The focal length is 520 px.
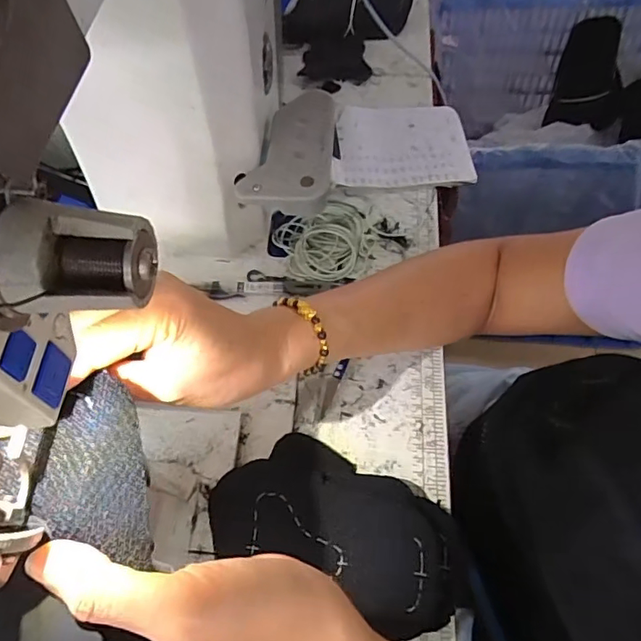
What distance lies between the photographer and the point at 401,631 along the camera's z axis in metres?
0.311

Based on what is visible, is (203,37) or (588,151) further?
(588,151)

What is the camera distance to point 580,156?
2.232 feet

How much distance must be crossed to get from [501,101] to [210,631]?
105.7 centimetres

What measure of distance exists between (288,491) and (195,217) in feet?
0.740

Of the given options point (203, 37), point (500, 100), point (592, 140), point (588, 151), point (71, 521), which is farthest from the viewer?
point (500, 100)

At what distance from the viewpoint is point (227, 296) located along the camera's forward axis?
1.459 ft

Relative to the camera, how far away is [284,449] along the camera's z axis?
379 millimetres

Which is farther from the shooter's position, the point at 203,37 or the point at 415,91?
the point at 415,91

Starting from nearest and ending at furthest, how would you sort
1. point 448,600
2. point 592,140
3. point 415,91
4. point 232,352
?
point 232,352 → point 448,600 → point 415,91 → point 592,140

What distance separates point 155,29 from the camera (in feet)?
0.939

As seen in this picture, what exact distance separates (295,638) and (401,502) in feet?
0.529

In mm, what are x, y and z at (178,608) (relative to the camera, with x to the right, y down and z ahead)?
(-48, 98, 175)

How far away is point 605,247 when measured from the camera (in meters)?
0.302

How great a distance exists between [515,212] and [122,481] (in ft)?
2.287

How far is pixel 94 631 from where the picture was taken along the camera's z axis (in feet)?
0.576

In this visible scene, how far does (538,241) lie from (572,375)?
13.6cm

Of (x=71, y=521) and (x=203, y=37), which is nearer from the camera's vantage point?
(x=71, y=521)

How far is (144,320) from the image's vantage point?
0.731 feet

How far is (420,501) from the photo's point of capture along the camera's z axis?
359 mm

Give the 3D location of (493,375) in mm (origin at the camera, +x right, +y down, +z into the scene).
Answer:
(204, 64, 609)

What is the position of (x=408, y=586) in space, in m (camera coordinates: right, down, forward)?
(0.054, 0.164, 0.318)

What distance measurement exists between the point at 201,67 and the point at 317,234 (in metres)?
0.186
